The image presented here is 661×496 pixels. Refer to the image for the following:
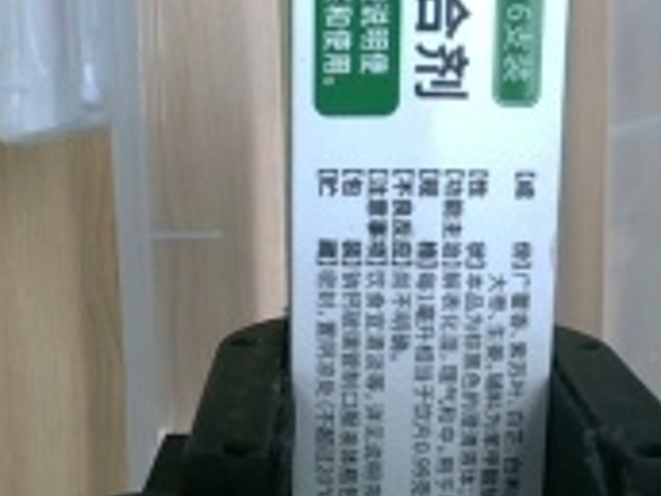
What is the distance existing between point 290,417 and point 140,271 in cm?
20.9

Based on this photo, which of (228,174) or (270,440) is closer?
(270,440)

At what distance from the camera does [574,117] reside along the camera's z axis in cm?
31.2

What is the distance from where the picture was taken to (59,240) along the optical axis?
28.4cm

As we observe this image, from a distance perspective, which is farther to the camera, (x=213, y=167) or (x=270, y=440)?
(x=213, y=167)

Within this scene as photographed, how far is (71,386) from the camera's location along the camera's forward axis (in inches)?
11.22

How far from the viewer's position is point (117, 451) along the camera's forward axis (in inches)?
11.33

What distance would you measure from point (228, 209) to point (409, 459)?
21.0cm

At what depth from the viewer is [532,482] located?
9.1 cm

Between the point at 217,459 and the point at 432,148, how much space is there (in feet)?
0.129

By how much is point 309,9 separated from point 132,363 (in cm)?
22.0

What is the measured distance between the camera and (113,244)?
0.287 m

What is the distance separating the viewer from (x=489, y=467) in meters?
0.091

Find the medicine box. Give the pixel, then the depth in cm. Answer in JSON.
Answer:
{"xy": [428, 259], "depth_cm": 9.0}

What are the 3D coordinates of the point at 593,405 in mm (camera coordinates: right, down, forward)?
(27, 16, 83)

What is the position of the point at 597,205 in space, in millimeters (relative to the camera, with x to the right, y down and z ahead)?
(100, -15, 314)

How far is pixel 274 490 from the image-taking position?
75 millimetres

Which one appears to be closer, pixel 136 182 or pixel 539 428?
pixel 539 428
